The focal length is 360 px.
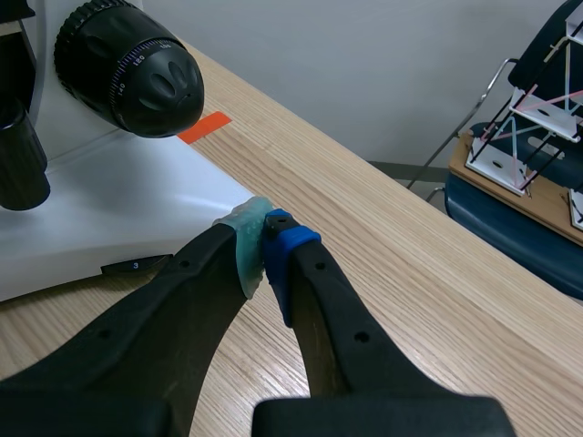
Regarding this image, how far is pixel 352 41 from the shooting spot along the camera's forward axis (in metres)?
1.025

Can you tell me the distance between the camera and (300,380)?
22.8 cm

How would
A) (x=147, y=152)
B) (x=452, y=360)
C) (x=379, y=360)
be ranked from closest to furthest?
(x=379, y=360)
(x=147, y=152)
(x=452, y=360)

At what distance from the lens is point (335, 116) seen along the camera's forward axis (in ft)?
3.977

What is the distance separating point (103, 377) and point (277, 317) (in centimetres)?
19.8

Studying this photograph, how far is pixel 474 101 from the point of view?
113.1 centimetres

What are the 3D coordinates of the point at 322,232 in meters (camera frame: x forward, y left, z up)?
(0.305, -0.022, -0.014)

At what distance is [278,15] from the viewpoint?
92.0cm

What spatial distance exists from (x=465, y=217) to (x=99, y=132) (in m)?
0.829

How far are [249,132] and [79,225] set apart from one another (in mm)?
204

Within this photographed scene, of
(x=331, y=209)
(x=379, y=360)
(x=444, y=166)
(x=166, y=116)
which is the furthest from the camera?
(x=444, y=166)

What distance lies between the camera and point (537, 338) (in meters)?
0.288

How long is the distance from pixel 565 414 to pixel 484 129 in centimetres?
86.9

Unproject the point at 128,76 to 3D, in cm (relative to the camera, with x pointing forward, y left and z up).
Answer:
(15.6, 7.4, 6.2)

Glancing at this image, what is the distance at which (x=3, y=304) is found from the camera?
0.700ft

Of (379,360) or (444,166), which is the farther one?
(444,166)

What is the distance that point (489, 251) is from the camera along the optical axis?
33.6 cm

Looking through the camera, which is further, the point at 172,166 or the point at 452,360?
the point at 452,360

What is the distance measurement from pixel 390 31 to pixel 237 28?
1.418 ft

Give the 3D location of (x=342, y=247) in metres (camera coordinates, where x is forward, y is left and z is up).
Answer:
(0.300, -0.038, -0.026)

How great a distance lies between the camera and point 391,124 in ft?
4.064

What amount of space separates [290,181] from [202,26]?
0.720 metres
